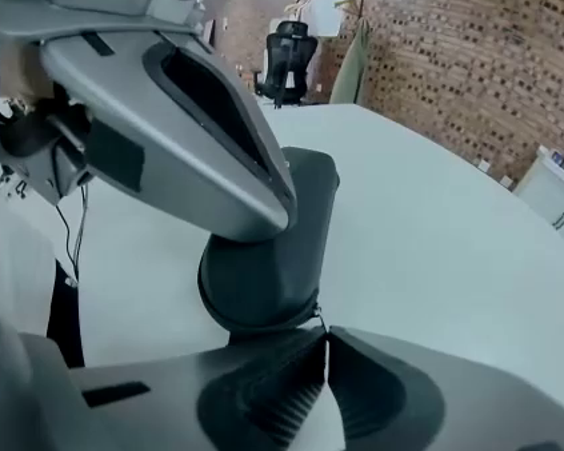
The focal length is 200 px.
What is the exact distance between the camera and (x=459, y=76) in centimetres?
102.6

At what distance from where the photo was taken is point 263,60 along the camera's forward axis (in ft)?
10.34

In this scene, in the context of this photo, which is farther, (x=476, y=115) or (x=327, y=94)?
(x=327, y=94)

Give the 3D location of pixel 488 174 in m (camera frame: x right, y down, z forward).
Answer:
(1.712, -0.461, 1.135)

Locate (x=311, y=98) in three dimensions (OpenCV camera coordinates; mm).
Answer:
(346, -1772, 2531)

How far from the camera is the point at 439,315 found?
118 mm

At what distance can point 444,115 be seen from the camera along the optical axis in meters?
1.29

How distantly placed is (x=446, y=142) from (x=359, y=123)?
1.71m

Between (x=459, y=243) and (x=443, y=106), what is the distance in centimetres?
193.8

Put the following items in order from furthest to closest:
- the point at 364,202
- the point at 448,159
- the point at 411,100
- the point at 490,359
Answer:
1. the point at 411,100
2. the point at 448,159
3. the point at 364,202
4. the point at 490,359

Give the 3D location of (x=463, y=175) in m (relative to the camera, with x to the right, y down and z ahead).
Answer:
(0.321, -0.095, 0.269)

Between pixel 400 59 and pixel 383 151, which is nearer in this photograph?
pixel 383 151

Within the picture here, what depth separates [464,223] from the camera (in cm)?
18.8

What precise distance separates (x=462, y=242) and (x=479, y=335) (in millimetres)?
109

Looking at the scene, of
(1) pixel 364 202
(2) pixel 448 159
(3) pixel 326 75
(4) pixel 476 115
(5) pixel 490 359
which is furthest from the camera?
(3) pixel 326 75

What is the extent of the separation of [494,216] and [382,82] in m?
2.19

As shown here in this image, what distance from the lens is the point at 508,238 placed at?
16.6cm

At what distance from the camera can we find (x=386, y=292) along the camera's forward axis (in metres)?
0.14

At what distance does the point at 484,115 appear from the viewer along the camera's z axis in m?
0.99

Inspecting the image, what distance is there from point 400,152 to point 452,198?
0.426 ft

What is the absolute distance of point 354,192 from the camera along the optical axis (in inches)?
8.99

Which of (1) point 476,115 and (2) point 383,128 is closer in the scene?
(2) point 383,128

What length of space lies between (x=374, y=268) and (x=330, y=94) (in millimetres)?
2769
